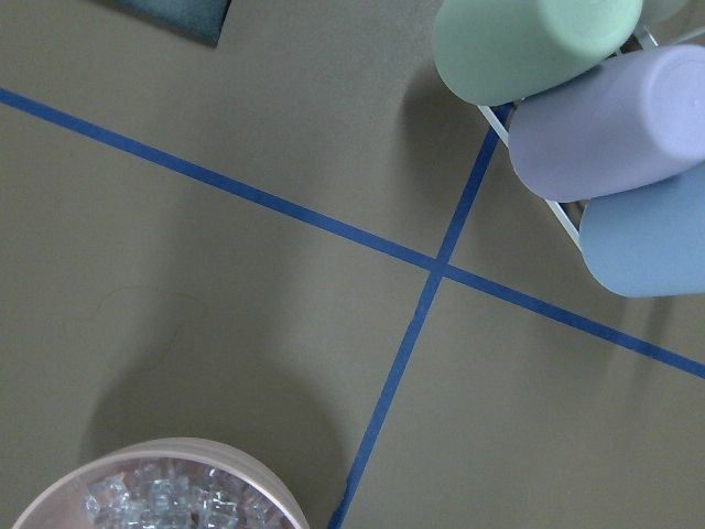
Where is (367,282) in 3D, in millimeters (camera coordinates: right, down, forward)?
(10, 15, 385)

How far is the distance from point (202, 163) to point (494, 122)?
218mm

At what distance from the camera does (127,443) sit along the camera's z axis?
388mm

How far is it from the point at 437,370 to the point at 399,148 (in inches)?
6.75

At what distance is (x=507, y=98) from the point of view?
30.3cm

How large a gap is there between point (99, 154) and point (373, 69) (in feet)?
0.695

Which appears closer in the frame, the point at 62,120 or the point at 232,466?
the point at 232,466

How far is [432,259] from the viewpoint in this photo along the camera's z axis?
0.386m

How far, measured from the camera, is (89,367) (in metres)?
0.384

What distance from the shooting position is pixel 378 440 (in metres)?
0.392

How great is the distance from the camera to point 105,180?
37.6 centimetres

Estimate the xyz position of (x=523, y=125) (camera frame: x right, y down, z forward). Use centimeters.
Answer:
(10.2, -8.2, 30.5)

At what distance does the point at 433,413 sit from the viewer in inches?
15.44

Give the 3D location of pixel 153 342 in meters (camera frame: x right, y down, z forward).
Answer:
(-0.151, 0.060, 0.384)

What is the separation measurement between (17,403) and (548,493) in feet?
1.357

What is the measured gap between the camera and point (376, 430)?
1.285 ft

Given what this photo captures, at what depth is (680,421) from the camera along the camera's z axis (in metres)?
0.398

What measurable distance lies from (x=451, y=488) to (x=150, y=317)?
10.44 inches

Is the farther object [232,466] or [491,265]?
[491,265]

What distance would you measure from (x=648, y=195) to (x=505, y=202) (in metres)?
0.120
